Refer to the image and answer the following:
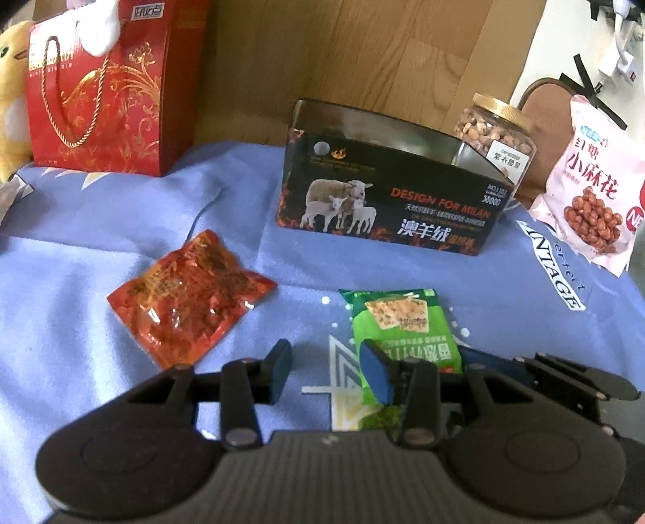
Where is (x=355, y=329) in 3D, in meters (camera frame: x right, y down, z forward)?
(0.015, 0.031, 0.176)

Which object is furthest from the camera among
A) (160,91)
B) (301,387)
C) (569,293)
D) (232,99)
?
(232,99)

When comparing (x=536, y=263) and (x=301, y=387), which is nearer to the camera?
(x=301, y=387)

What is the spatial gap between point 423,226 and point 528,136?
8.45 inches

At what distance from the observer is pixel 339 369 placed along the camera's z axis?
0.535ft

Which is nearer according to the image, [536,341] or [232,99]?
[536,341]

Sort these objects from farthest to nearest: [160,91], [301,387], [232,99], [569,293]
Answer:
[232,99]
[569,293]
[160,91]
[301,387]

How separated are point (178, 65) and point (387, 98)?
257mm

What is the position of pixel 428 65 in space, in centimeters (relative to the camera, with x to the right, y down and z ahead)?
(12.5, -26.9, 29.8)

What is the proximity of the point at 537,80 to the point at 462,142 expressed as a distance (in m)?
0.19

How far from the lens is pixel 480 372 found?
9.0 cm

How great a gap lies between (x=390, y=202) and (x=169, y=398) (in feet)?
0.67

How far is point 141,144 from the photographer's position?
0.23 meters

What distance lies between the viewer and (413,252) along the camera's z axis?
257 mm

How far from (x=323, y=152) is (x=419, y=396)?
0.569 feet

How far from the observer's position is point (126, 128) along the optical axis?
0.22 m

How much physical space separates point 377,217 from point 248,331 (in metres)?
0.14

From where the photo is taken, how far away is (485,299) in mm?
232

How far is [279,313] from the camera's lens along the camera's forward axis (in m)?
0.18

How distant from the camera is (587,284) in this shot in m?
0.29

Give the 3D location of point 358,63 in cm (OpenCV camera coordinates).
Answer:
(3.5, -26.2, 30.1)

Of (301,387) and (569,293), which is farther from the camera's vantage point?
(569,293)

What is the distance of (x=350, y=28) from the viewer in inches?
10.37
